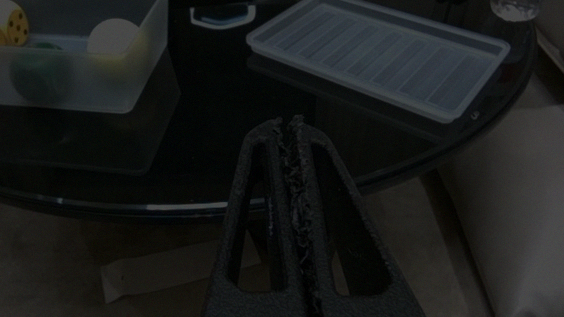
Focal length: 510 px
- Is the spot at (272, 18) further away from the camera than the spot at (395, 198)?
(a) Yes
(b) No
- b
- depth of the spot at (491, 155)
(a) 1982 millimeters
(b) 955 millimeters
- b
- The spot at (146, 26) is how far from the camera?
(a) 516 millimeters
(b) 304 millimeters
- a
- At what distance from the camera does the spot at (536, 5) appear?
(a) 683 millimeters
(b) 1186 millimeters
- a
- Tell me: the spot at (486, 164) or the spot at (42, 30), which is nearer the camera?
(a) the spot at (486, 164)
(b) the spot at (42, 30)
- b
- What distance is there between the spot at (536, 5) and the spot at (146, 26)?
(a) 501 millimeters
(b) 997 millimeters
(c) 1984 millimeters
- a
